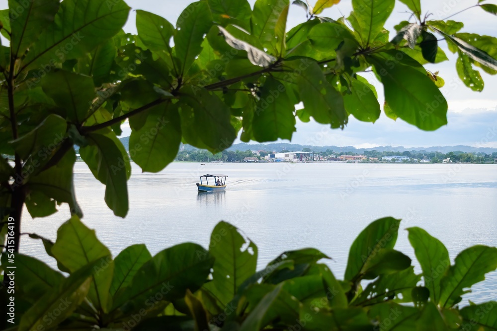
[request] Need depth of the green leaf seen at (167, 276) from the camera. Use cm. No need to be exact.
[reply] 107cm.
